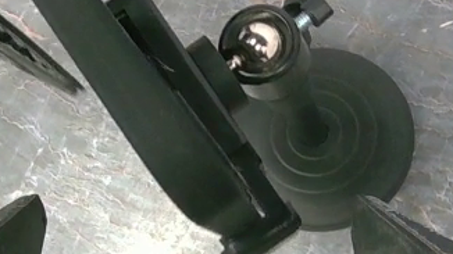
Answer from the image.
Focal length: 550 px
- how far forward must the claw go to be level with the black folding phone stand near column 332, row 139
I need it in centimeters.
= 12
- How far apart sideways are the gripper tips and the black folding phone stand near column 332, row 139, and in what direction? I need it in centimeters. Count right as positive.
= 8
